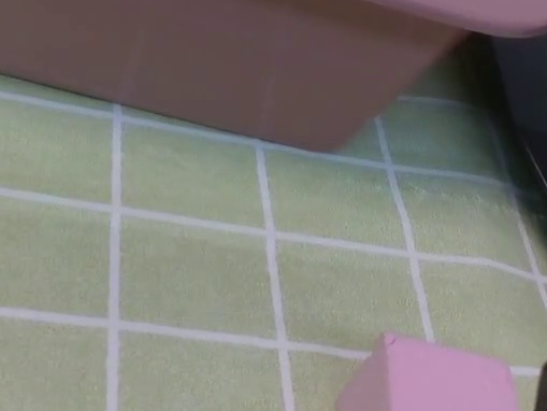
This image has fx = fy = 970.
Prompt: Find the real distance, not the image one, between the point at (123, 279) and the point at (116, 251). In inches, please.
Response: Estimated: 0.4 in.

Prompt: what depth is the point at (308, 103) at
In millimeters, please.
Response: I'd say 297 mm.

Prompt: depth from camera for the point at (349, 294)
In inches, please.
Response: Maybe 11.3 in.

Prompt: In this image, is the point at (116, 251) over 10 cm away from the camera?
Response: Yes.

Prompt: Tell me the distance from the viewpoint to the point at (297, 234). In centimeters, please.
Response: Its depth is about 29.5 cm.

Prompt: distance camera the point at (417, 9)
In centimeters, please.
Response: The depth is 24.2 cm.

